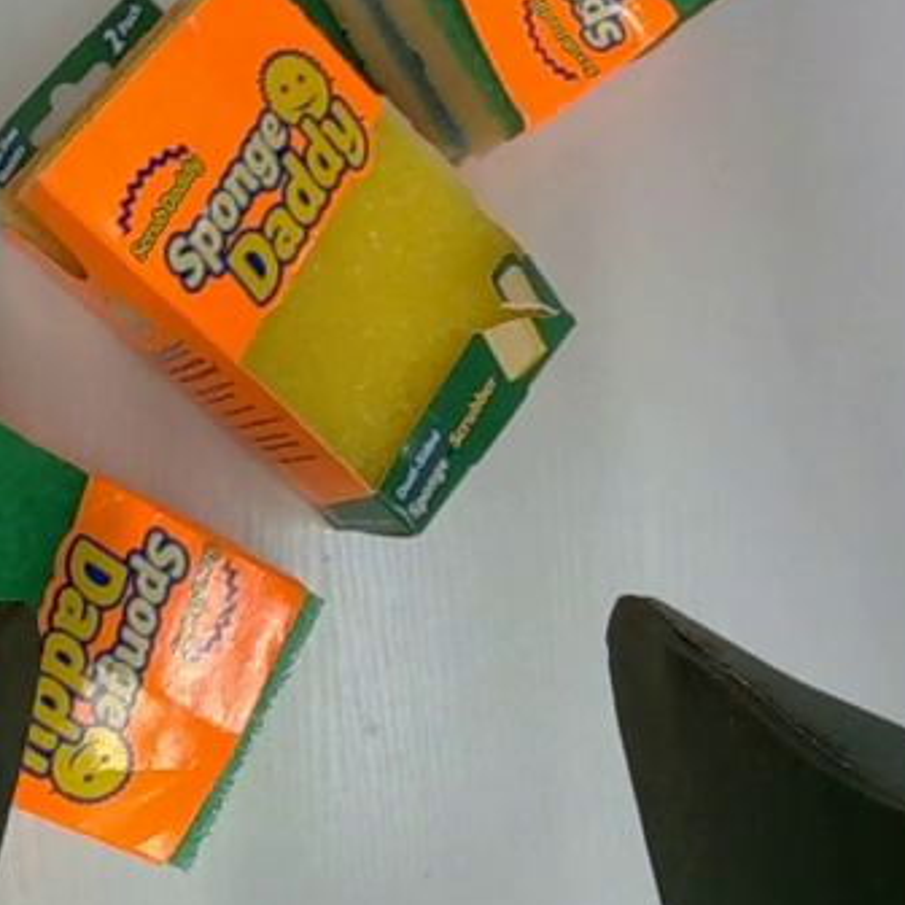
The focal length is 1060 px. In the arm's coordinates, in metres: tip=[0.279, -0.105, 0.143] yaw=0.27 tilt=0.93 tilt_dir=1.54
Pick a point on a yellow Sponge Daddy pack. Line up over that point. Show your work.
Yellow Sponge Daddy pack: pixel (235, 200)
Spot straight below the gripper: (183, 580)
Offset right in the image ≈ 0.010 m
Offset up in the image ≈ 0.081 m
Image right, in the arm's axes = (cos(yaw), sin(yaw)) = (cos(0.27), sin(0.27)) = (0.964, 0.267)
Image up, in the arm's axes = (-sin(yaw), cos(yaw)) = (-0.267, 0.964)
Move = offset right × image right + offset up × image up = 0.010 × (0.964, 0.267) + 0.081 × (-0.267, 0.964) = (-0.012, 0.081) m
Goal = tip + move = (0.279, -0.105) + (-0.012, 0.081) = (0.267, -0.024) m
Length of the move = √((-0.012)² + 0.081²) = 0.082 m
Lined up to begin with (within 0.02 m)? 0.082 ≥ 0.02, so no
